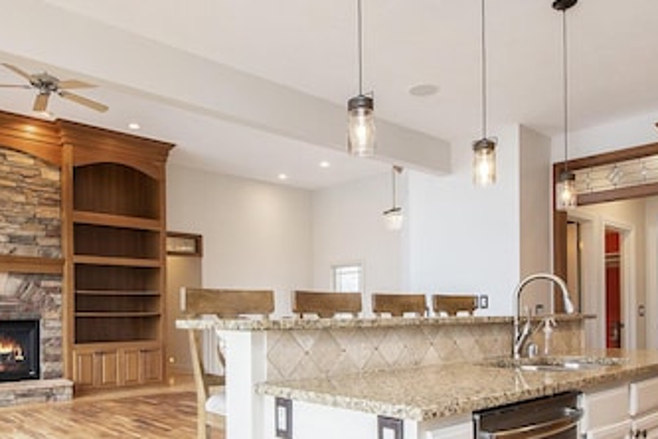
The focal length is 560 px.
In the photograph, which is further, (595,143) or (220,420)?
(595,143)

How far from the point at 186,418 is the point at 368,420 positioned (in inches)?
180

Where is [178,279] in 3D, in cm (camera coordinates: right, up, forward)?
(-230, -95, 860)

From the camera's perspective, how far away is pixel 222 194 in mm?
9075

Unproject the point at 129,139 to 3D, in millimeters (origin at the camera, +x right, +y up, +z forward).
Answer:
(-2540, 976, 7401)

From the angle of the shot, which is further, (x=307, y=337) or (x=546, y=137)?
(x=546, y=137)

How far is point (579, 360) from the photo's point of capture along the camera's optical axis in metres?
2.62

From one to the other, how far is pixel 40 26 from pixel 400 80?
2497mm

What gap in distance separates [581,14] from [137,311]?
642cm

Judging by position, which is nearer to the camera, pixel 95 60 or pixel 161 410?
pixel 95 60

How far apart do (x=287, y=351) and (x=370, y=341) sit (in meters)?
0.40

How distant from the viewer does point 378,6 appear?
3505 millimetres

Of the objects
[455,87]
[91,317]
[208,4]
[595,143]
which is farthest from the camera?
[91,317]

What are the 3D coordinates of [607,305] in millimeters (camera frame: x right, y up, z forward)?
(3559, -1120, 7122)

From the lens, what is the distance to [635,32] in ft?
12.5

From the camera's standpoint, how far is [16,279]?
21.5 feet

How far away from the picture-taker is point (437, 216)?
6.13 m

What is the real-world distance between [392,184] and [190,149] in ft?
10.1

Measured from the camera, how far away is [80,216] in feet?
23.1

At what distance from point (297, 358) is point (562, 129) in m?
4.75

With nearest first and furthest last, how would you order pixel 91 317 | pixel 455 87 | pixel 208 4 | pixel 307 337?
pixel 307 337, pixel 208 4, pixel 455 87, pixel 91 317

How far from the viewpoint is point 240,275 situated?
29.8ft

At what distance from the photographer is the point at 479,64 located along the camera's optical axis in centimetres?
428
